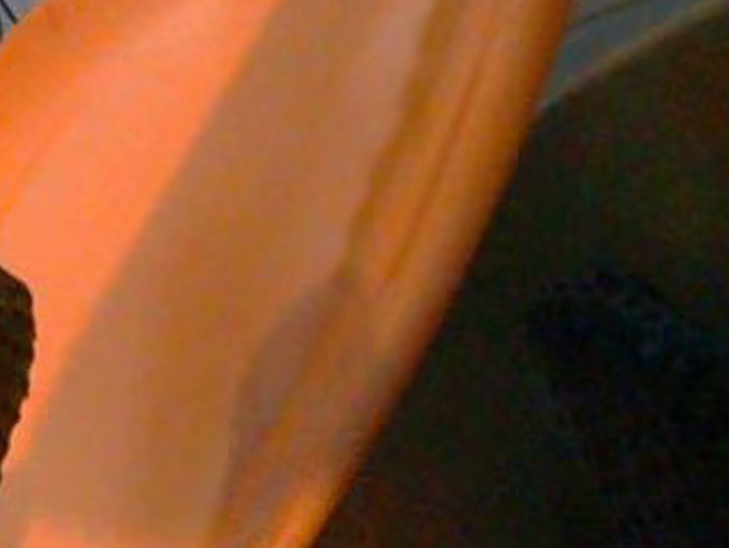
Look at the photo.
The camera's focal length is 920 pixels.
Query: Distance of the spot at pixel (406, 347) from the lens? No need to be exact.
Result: It's 8 cm away.
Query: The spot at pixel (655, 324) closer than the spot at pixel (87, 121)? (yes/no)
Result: yes
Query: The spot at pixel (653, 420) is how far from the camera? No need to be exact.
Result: It's about 8 cm away.
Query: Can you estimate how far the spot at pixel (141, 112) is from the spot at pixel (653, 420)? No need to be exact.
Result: About 16 cm.
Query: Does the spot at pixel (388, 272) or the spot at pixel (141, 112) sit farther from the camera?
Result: The spot at pixel (141, 112), it's more distant.
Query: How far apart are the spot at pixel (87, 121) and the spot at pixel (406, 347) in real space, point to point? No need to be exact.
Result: The distance is about 18 cm.
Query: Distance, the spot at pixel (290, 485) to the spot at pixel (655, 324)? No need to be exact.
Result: My estimate is 4 cm.
